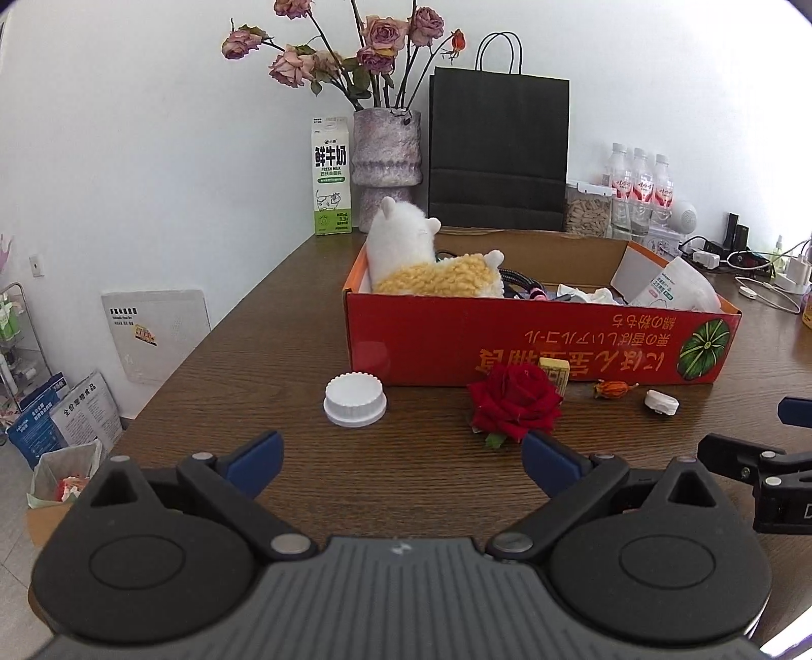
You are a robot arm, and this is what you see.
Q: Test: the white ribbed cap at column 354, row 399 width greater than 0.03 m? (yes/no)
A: yes
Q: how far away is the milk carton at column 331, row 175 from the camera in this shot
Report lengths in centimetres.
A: about 65.9 cm
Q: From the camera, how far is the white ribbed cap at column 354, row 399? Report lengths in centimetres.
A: about 23.3 cm
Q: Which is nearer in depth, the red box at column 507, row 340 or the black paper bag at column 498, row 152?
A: the red box
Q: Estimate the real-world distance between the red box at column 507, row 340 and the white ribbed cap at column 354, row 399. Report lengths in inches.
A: about 4.2 in
